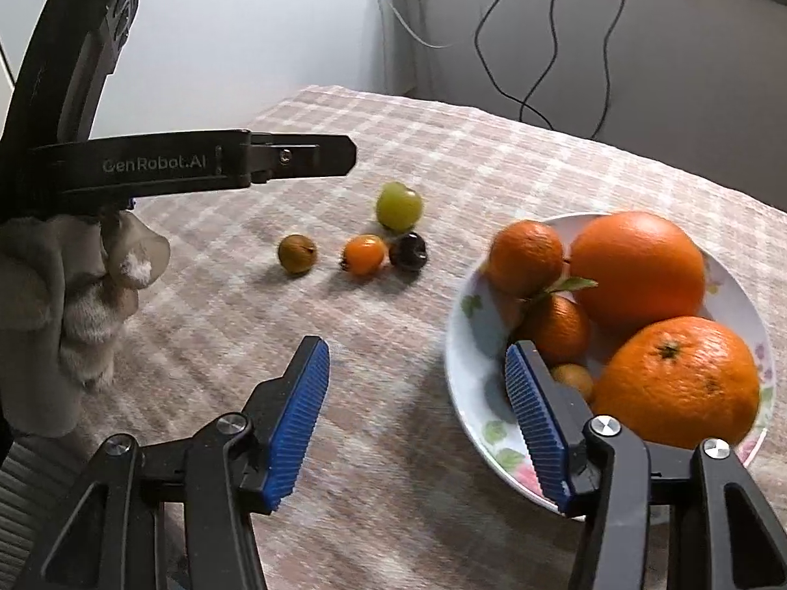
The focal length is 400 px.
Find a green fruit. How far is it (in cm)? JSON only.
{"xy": [398, 209], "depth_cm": 27.1}
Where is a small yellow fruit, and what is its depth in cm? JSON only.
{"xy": [297, 253], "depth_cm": 25.6}
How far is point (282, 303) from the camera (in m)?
0.245
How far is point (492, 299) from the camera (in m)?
0.202
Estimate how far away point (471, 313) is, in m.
0.193
